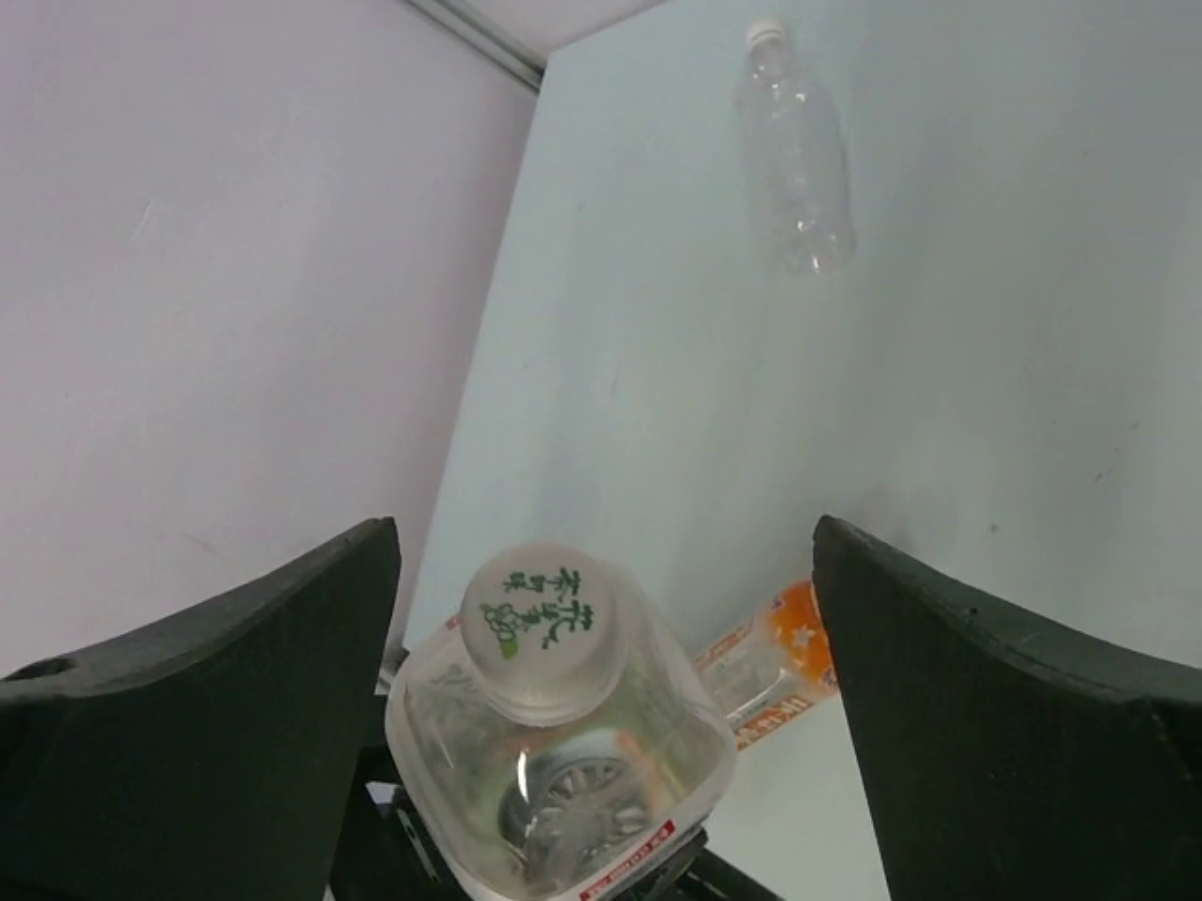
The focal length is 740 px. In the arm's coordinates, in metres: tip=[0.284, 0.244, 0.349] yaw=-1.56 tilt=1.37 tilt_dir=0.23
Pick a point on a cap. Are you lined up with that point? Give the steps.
Cap: pixel (539, 614)
Going straight down, the gripper lands at: (1087, 659)
Offset right in the picture ≈ -0.018 m
Offset up in the picture ≈ -0.014 m, after correcting for the viewing angle (in raw pixels, the point is above the landing spot)
Picture right, in the arm's axes = (cos(yaw), sin(yaw)) = (cos(-1.56), sin(-1.56)) = (0.011, -1.000)
Picture up, in the arm's axes = (-sin(yaw), cos(yaw)) = (1.000, 0.011)
Move = offset right × picture right + offset up × picture up = -0.018 × (0.011, -1.000) + (-0.014) × (1.000, 0.011) = (-0.014, 0.018) m
Goal = tip + move = (0.284, 0.244) + (-0.014, 0.018) = (0.270, 0.262) m
Length of the move = √((-0.014)² + 0.018²) = 0.023 m
Lined up (within 0.02 m)? 0.023 ≥ 0.02, so no
